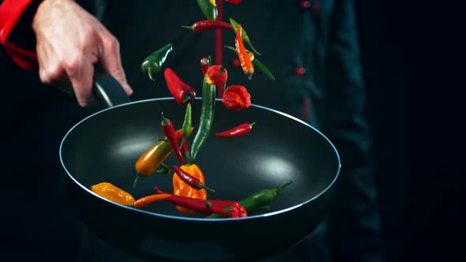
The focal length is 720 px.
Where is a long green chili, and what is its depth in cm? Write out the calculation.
Location: (256, 200)
Opposite edges: (206, 218), (292, 181)
Size in the image = √((292 − 206)² + (218 − 181)²) = 94 px
Real size ≈ 9.8 cm
Distance = focal length × real size ÷ size in the image = 720 × 9.8 ÷ 94 = 75.1 cm
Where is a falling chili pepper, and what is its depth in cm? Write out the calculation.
Location: (204, 117)
Opposite edges: (195, 159), (206, 73)
Size in the image = √((206 − 195)² + (159 − 73)²) = 87 px
Real size ≈ 9.5 cm
Distance = focal length × real size ÷ size in the image = 720 × 9.5 ÷ 87 = 78.6 cm
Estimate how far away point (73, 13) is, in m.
0.875
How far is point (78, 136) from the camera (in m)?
0.790
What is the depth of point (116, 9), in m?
1.070
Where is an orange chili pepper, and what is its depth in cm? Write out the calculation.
Location: (243, 54)
Opposite edges: (238, 26), (250, 79)
Size in the image = √((250 − 238)² + (79 − 26)²) = 54 px
Real size ≈ 5.8 cm
Distance = focal length × real size ÷ size in the image = 720 × 5.8 ÷ 54 = 77.3 cm
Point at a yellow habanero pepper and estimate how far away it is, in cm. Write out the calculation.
Location: (186, 188)
Opposite edges: (186, 213), (190, 164)
Size in the image = √((190 − 186)² + (213 − 164)²) = 49 px
Real size ≈ 5.5 cm
Distance = focal length × real size ÷ size in the image = 720 × 5.5 ÷ 49 = 80.8 cm
